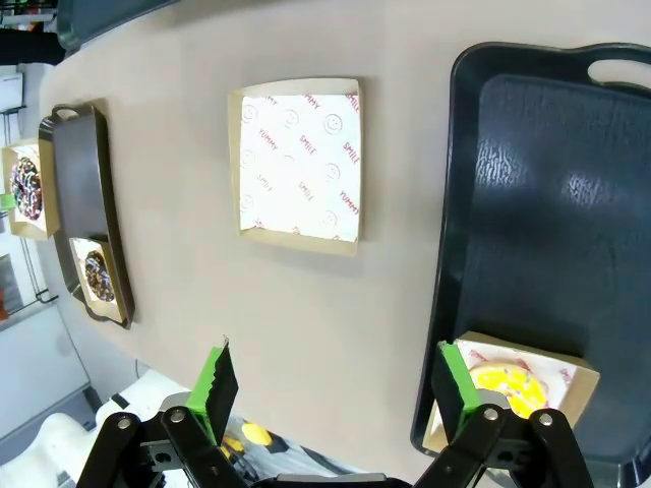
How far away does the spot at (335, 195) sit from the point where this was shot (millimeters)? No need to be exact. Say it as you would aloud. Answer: three hundred twenty-two millimetres
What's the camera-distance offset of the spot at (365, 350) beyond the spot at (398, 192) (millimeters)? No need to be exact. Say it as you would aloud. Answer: sixty-eight millimetres
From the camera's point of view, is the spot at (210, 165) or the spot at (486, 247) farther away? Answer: the spot at (210, 165)
